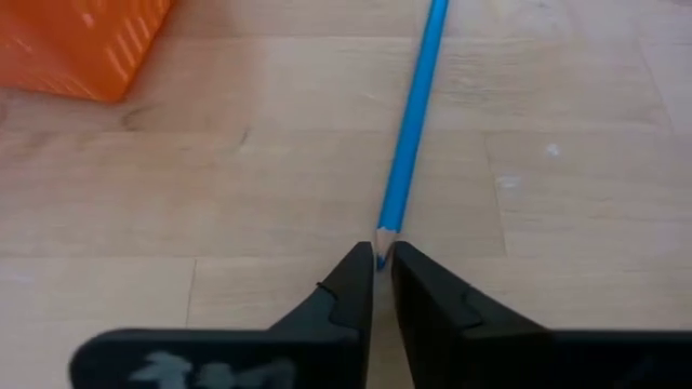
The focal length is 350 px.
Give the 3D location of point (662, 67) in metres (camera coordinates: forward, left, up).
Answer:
(0.146, -0.134, 0.054)

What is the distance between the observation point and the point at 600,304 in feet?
0.357

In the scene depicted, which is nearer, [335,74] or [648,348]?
[648,348]

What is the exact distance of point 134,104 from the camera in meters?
0.133

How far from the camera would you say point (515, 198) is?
0.122 m

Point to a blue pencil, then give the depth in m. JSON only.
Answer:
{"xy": [411, 120], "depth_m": 0.130}

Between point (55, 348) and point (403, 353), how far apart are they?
101mm

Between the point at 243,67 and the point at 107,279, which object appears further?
the point at 243,67

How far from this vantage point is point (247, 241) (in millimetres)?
114

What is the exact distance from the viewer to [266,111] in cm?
13.3

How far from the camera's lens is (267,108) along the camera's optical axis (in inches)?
5.26

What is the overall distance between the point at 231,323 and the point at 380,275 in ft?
0.155

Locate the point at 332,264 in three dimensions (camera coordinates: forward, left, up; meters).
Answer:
(0.111, 0.005, -0.022)

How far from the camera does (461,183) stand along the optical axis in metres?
0.123

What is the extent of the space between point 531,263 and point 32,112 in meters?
0.188

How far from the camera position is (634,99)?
0.140 meters

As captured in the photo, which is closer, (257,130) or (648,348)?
(648,348)

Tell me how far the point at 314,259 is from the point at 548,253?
78 millimetres
